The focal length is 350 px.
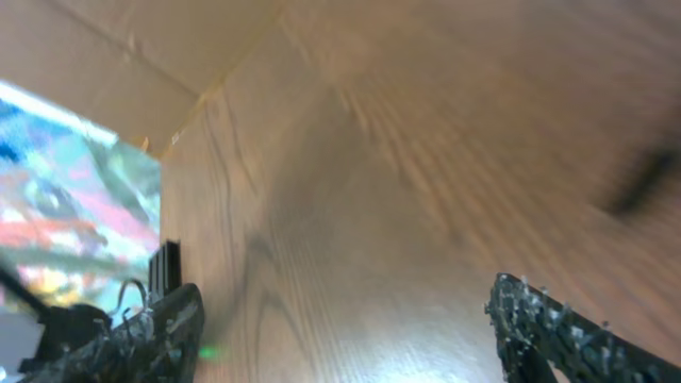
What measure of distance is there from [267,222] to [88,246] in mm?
848

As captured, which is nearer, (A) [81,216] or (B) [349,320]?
(B) [349,320]

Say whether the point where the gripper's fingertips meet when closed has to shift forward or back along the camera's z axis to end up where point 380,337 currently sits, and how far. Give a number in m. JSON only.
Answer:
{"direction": "forward", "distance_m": 0.204}

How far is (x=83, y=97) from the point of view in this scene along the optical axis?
2.448 feet

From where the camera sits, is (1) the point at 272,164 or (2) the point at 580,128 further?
(1) the point at 272,164

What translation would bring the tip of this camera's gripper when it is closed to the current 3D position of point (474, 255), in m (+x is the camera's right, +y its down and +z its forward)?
(0.110, 0.018, 0.181)

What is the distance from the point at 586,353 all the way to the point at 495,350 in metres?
0.207

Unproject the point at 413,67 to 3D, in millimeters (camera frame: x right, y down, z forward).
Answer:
(91, -146, 412)

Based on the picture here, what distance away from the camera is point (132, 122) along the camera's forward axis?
0.819 meters

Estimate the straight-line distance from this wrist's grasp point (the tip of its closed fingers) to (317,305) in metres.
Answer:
0.277

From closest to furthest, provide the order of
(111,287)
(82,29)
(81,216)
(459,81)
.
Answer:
(459,81) → (82,29) → (81,216) → (111,287)

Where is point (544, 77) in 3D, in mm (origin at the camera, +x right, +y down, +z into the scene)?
(181, -99, 299)

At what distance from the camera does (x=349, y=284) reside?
0.343m

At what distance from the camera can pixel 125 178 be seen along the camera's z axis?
35.76 inches

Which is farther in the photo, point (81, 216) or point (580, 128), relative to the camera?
point (81, 216)

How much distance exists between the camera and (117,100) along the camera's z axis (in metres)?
0.774

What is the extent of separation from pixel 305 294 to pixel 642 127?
32.3 centimetres

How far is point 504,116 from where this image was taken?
0.308 meters

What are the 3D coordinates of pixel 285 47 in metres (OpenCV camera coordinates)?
(-0.099, -0.275, 0.664)

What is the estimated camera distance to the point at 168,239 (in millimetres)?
655

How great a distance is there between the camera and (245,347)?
403 mm

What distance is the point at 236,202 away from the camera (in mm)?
549

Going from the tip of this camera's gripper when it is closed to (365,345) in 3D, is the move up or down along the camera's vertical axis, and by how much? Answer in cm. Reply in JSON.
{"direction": "down", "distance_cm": 10.3}

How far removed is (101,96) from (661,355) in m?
0.949

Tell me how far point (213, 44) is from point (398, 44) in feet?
1.626

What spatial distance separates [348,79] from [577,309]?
0.380 metres

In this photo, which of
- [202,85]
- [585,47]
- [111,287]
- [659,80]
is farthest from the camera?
[111,287]
